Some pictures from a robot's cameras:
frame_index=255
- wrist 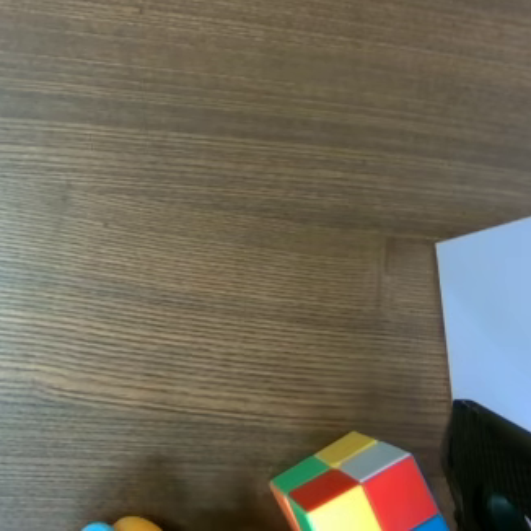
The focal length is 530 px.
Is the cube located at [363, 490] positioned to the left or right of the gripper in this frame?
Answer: right
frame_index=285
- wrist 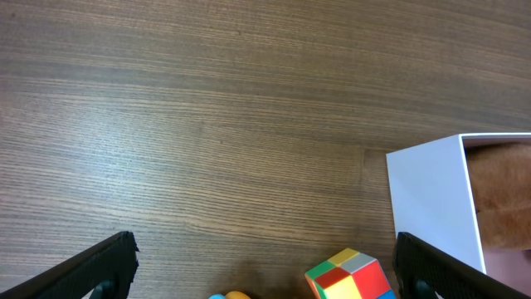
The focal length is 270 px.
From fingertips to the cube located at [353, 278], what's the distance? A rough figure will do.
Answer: 14 cm
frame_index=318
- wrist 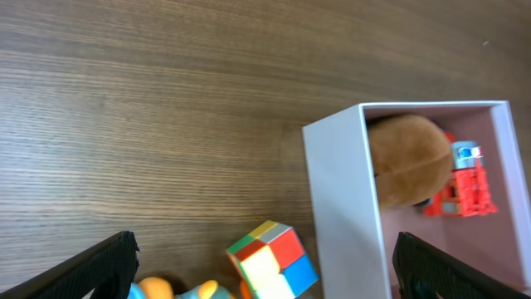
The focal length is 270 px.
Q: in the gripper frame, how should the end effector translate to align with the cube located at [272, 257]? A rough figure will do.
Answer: 1 cm right, 9 cm down
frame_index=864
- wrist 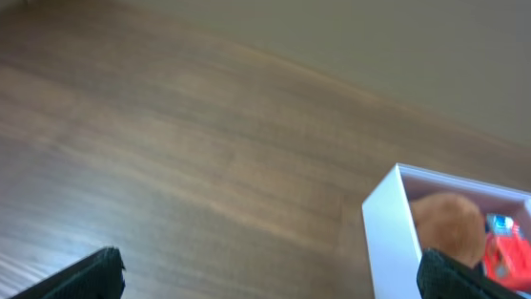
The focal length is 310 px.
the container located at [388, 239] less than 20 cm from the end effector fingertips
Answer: no
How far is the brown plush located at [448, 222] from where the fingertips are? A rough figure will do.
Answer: 31 cm
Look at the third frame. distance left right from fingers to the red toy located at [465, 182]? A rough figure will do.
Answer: 20 cm right
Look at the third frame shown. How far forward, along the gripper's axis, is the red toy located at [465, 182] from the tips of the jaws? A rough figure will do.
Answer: 16 cm
